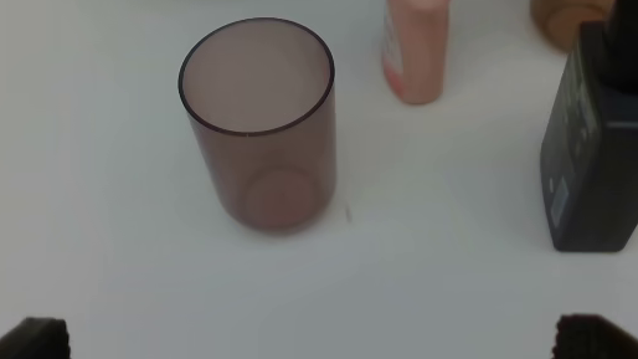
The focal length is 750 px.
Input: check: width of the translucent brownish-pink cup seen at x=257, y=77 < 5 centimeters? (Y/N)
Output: N
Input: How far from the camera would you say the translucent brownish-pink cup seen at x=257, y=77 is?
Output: ~38.1 centimeters
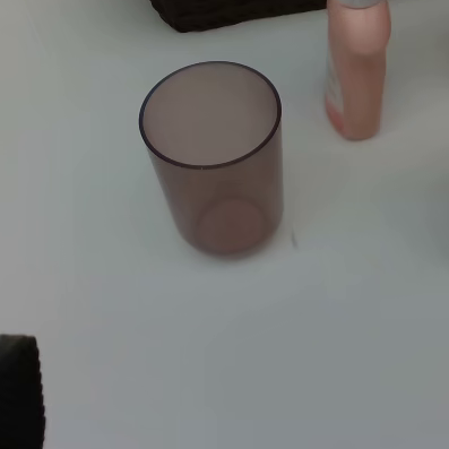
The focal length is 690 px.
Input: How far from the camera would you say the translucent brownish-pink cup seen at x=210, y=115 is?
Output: ~38.2 centimeters
